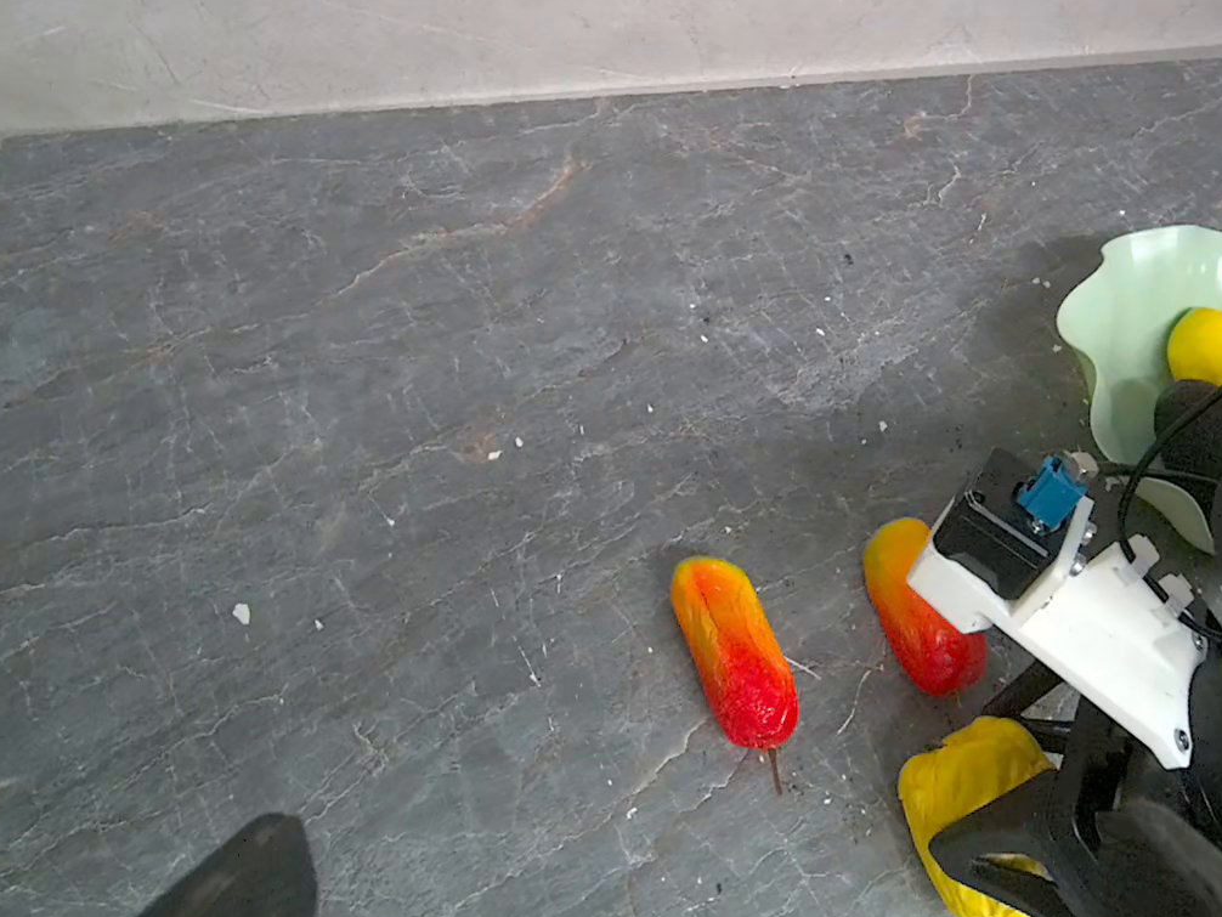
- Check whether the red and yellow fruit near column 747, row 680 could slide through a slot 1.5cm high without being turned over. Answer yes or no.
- No.
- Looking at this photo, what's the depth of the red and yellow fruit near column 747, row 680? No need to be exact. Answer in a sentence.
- It's 35cm away.
